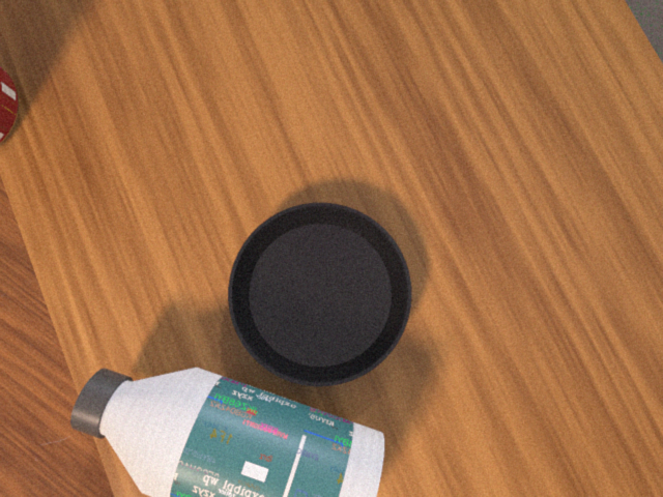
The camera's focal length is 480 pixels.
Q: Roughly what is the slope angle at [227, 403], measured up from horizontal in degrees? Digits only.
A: 51
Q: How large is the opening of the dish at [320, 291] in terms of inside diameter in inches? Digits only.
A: 3.7
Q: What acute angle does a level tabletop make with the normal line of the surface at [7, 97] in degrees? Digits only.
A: 0
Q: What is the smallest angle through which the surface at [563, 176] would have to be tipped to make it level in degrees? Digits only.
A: 0
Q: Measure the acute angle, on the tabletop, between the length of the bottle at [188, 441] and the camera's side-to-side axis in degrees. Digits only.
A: 19
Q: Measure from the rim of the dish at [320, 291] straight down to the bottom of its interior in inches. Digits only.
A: 0.6
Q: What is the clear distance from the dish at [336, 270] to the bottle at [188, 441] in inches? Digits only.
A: 0.3
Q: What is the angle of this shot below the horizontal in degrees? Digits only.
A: 81
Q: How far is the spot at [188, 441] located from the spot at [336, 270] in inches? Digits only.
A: 4.6
